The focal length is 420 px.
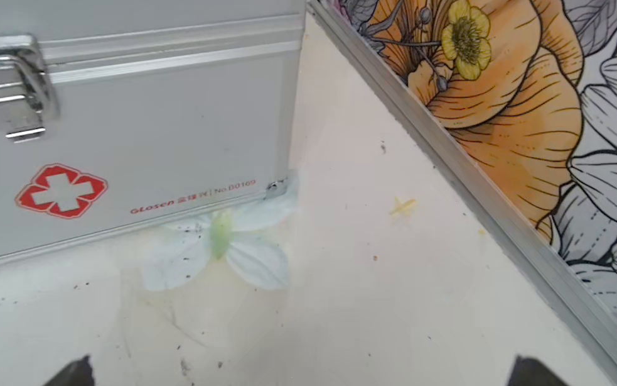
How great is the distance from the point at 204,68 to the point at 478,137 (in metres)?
0.281

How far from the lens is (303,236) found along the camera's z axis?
273 millimetres

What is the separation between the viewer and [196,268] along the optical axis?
253mm

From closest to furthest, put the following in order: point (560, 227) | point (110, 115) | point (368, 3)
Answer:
point (110, 115)
point (560, 227)
point (368, 3)

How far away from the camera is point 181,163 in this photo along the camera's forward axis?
23.0 cm

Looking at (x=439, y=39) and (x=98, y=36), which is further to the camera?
(x=439, y=39)

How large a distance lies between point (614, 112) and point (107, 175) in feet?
1.019

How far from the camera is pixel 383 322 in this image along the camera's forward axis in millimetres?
248

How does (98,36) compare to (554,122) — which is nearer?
(98,36)

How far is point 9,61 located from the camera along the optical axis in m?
0.150

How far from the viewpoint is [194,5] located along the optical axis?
0.167 metres

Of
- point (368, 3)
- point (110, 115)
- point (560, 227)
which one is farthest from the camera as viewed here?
point (368, 3)

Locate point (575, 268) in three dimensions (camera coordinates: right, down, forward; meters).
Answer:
(0.205, 0.052, 0.337)

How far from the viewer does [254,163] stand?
254mm

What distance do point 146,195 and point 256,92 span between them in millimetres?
85

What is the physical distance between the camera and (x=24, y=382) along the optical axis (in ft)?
0.690

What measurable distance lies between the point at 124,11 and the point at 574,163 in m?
0.308

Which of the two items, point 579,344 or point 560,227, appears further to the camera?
point 560,227

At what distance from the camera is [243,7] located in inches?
6.89

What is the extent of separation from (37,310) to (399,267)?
0.204 metres

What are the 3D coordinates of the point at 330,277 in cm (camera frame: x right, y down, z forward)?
(1.3, 4.6, 25.9)

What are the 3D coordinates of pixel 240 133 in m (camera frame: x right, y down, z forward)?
(-0.038, -0.031, 0.229)

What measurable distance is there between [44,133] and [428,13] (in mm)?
343
